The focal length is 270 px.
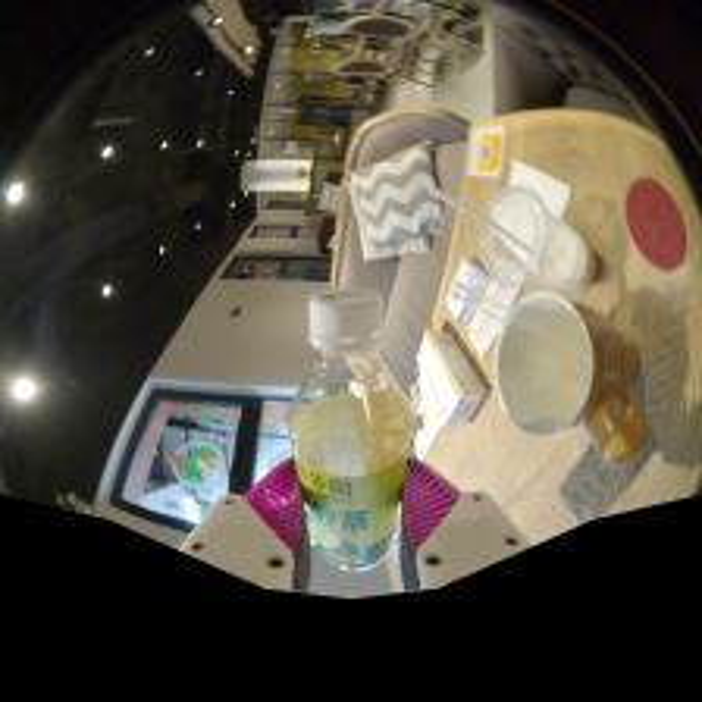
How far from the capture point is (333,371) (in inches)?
3.92

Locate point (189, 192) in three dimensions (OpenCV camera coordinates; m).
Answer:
(-2.292, -2.202, 2.839)

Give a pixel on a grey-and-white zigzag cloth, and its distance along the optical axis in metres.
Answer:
(399,199), 0.955 metres

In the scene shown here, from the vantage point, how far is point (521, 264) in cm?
17.4

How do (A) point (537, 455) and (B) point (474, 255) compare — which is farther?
(B) point (474, 255)

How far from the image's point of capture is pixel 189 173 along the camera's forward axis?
8.908 ft

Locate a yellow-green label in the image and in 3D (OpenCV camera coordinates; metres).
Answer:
(355, 477), at (0.001, 0.050, 0.099)

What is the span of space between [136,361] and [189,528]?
159.8 centimetres

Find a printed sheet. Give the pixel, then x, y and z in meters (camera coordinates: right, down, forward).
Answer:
[189,455], at (-1.123, 0.733, 1.533)

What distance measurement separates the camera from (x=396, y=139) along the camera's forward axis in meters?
0.893

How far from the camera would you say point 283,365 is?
2279 mm

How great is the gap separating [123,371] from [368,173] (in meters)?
2.318

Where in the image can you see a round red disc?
[656, 220]

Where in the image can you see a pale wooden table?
[565,158]

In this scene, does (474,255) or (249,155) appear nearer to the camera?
(474,255)

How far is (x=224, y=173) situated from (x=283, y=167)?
1.165m

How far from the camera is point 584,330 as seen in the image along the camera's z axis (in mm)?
103

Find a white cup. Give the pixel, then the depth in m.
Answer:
[550, 361], 0.170 m

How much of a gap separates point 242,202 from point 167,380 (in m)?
4.783

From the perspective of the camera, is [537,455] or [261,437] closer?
[537,455]

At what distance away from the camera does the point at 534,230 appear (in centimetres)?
15.8

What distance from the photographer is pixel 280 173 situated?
4.053m

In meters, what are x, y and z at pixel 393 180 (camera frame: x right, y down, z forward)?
(0.162, -0.678, 0.938)
